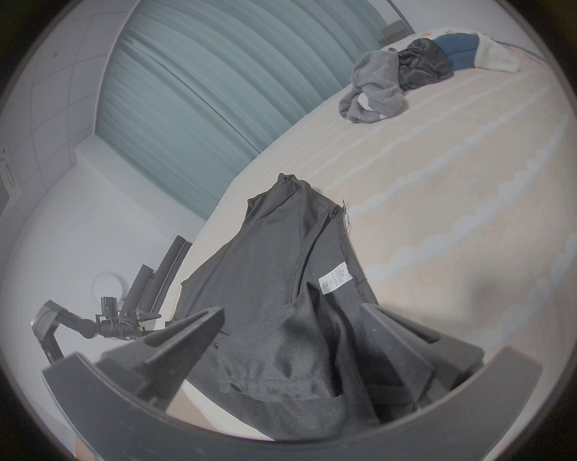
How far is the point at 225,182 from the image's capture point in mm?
1893

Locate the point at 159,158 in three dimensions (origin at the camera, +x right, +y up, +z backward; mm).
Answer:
(-1717, 970, -1585)

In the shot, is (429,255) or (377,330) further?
(429,255)

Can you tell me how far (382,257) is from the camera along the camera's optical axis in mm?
120

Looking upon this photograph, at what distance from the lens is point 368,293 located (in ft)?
0.358

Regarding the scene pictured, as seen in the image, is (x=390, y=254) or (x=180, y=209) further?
(x=180, y=209)

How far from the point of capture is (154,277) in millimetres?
1612

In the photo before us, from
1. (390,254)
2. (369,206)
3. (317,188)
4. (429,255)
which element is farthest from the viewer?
(317,188)

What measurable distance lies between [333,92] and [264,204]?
1367mm

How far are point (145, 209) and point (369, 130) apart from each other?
272.1cm

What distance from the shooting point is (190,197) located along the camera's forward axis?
83.96 inches

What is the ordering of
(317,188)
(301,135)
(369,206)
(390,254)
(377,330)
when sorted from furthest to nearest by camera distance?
(301,135), (317,188), (369,206), (390,254), (377,330)

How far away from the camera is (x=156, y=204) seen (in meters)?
1.904

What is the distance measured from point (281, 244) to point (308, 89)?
4.821ft

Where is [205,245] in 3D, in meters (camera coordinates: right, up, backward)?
(-0.357, -0.062, -0.625)

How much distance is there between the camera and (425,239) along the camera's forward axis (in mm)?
100

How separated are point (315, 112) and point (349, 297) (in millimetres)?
996

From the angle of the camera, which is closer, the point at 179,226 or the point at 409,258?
the point at 409,258

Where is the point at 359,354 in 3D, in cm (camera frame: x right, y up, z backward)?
(4.9, -8.5, -8.5)

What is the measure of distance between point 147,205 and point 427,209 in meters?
2.803

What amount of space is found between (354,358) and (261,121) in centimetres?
166.9

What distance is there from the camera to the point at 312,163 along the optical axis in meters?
0.331

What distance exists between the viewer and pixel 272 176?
19.44 inches
